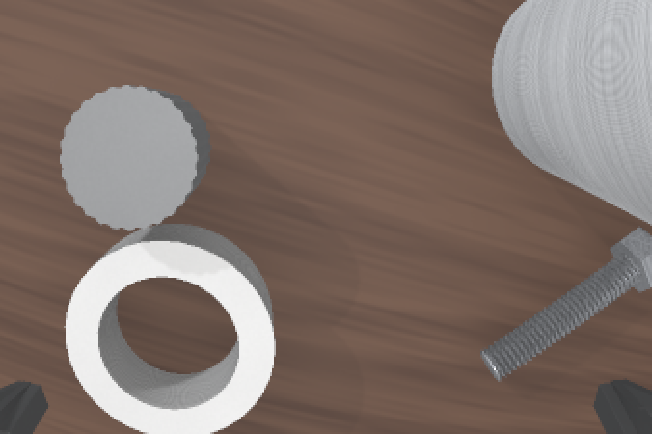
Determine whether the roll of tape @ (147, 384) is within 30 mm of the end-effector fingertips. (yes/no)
No.
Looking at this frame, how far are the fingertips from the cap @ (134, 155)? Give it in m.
0.056
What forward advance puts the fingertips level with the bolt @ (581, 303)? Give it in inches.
2.0
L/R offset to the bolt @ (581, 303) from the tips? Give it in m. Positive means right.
0.067
